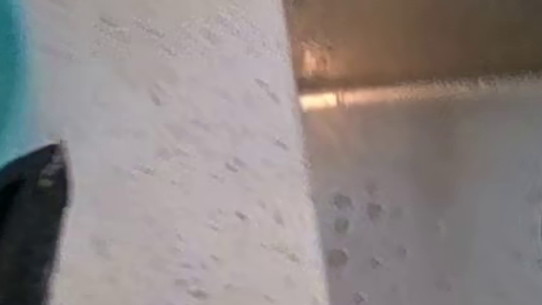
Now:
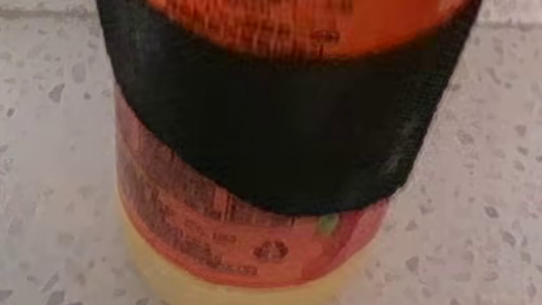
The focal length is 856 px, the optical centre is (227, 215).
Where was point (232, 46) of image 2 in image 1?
out of view
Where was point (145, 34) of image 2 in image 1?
out of view
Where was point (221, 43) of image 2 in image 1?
out of view
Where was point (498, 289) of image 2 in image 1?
out of view
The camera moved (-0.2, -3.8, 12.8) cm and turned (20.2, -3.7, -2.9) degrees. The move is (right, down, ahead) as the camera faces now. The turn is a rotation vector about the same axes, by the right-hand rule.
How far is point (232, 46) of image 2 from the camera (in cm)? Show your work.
Match in image 1: out of view, so can't triangulate
Depth ~ 11.1 cm
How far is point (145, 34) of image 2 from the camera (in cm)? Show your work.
Match in image 1: out of view, so can't triangulate
Depth ~ 11.9 cm
